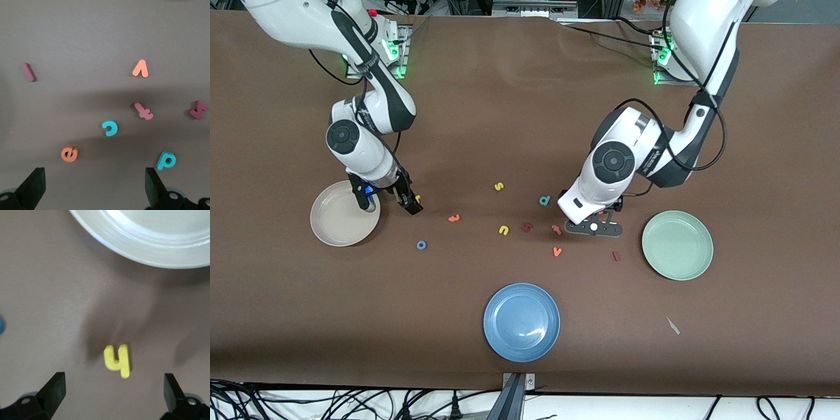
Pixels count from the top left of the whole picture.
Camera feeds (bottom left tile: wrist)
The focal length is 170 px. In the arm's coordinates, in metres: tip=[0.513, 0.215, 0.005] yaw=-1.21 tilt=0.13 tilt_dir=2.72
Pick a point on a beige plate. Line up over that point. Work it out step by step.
Beige plate: at (170, 236)
Where the gripper would land: (117, 372)
Offset right in the image: about 0.047 m
Offset up in the image: about 0.127 m
Image right, in the arm's axes = (cos(yaw), sin(yaw)) = (cos(-1.21), sin(-1.21)) = (0.353, -0.936)
Image up, in the arm's axes = (-sin(yaw), cos(yaw)) = (0.936, 0.353)
Move = offset right * image right + offset up * image up = 0.047 * (0.353, -0.936) + 0.127 * (0.936, 0.353) = (0.135, 0.001) m
Goal = tip + move = (0.513, 0.215) + (0.135, 0.001) = (0.648, 0.216) m
Length of the move = sqrt(0.135^2 + 0.001^2) = 0.135 m
Lined up before moving (within 0.02 m)? 0.135 >= 0.02, so no
